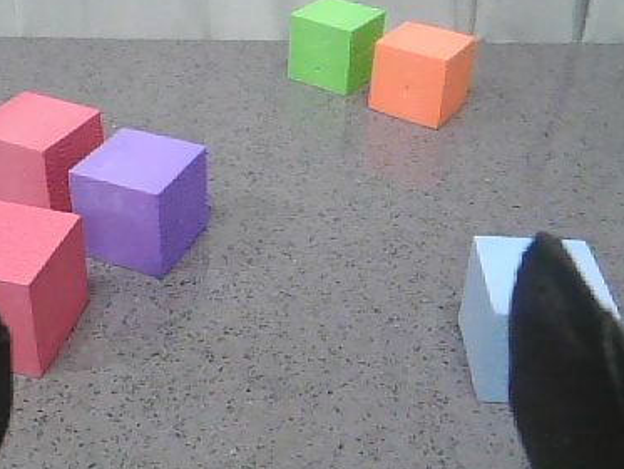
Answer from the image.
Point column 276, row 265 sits 19.8 in from the camera.
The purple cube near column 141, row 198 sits 17.9 in from the camera.
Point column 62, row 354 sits 17.0 in from the camera.
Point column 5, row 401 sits 4.1 in from the camera.
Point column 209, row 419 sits 15.9 in from the camera.
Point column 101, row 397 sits 16.2 in from the camera.
